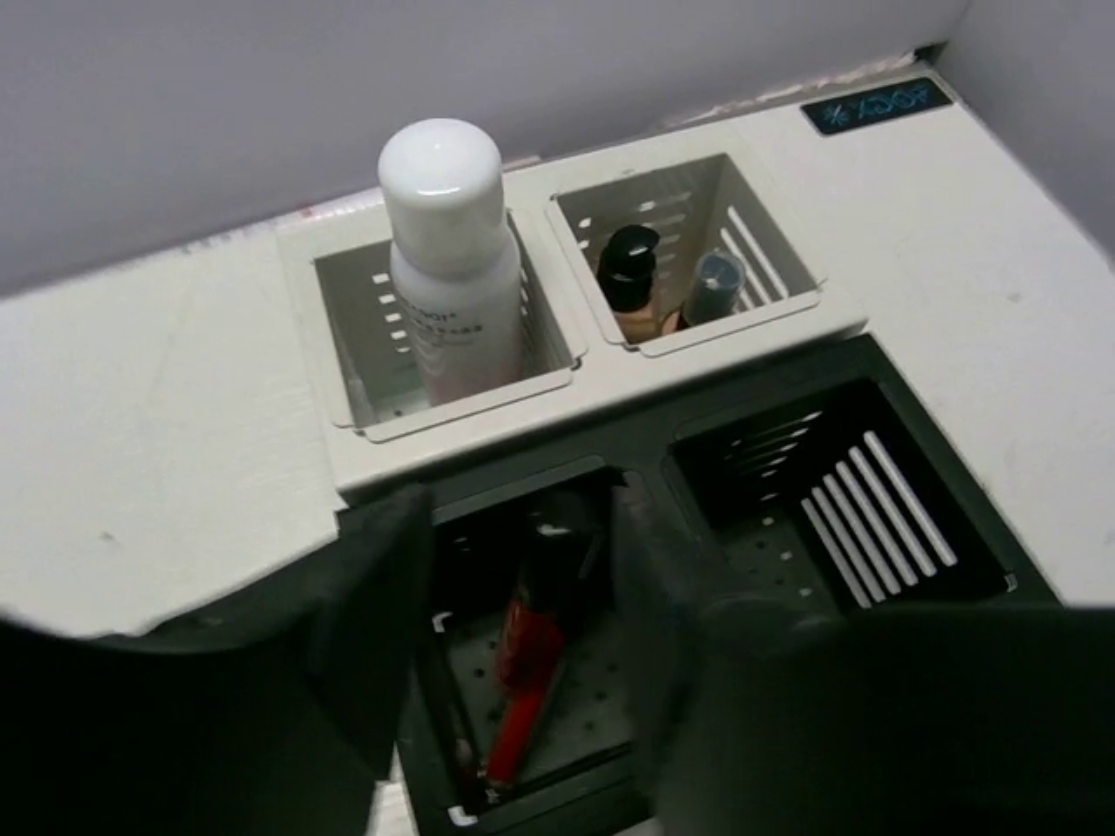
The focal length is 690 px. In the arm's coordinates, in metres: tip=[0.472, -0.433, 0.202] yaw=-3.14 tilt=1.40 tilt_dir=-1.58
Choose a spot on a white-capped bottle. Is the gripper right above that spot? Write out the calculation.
White-capped bottle: at (455, 251)
Where the gripper would land: (518, 603)
Offset right in the picture ~ -0.022 m
Offset up in the picture ~ 0.087 m
Picture right, in the arm's axes = (cos(yaw), sin(yaw)) = (cos(-3.14), sin(-3.14)) = (-1.000, -0.002)
Picture up, in the arm's axes = (-sin(yaw), cos(yaw)) = (0.002, -1.000)
Move = offset right * picture right + offset up * picture up = -0.022 * (-1.000, -0.002) + 0.087 * (0.002, -1.000) = (0.022, -0.087) m
New position = tip + move = (0.472, -0.433) + (0.022, -0.087) = (0.494, -0.520) m
Length of the move = sqrt(0.022**2 + (-0.087)**2) = 0.090 m
Lined up (within 0.02 m)? 0.090 >= 0.02, so no
